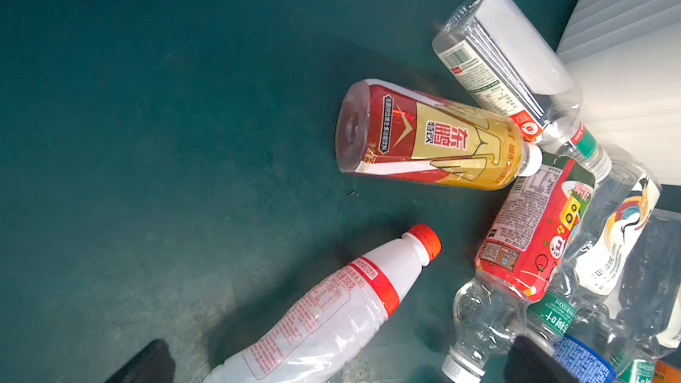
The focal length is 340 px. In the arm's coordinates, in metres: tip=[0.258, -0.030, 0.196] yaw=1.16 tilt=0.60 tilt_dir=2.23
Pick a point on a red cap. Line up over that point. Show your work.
Red cap: pixel (422, 233)
Spot straight below the gripper: (262, 231)
Error right in the image: about 0.130 m
Error up in the image: about -0.005 m
Image right, in the arm's axes = (cos(yaw), sin(yaw)) = (cos(1.16), sin(1.16)) = (0.399, 0.917)
Image up, in the arm's axes = (-sin(yaw), cos(yaw)) = (-0.917, 0.399)
Move = error right * image right + error up * image up = 0.130 * (0.399, 0.917) + (-0.005) * (-0.917, 0.399) = (0.056, 0.117) m
New position = tip + move = (0.258, -0.030) + (0.056, 0.117) = (0.314, 0.087) m
Distance to move = sqrt(0.056^2 + 0.117^2) = 0.130 m
Lined up already (within 0.02 m)? 0.130 >= 0.02, so no
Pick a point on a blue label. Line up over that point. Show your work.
Blue label: pixel (579, 360)
Spot straight below the gripper: (262, 231)
Error right in the image: about 0.286 m
Error up in the image: about -0.121 m
Image right, in the arm's axes = (cos(yaw), sin(yaw)) = (cos(1.16), sin(1.16)) = (0.399, 0.917)
Image up, in the arm's axes = (-sin(yaw), cos(yaw)) = (-0.917, 0.399)
Move = error right * image right + error up * image up = 0.286 * (0.399, 0.917) + (-0.121) * (-0.917, 0.399) = (0.225, 0.214) m
New position = tip + move = (0.258, -0.030) + (0.225, 0.214) = (0.483, 0.184) m
Distance to move = sqrt(0.225^2 + 0.214^2) = 0.311 m
Lined up already (within 0.02 m)? 0.311 >= 0.02, so no
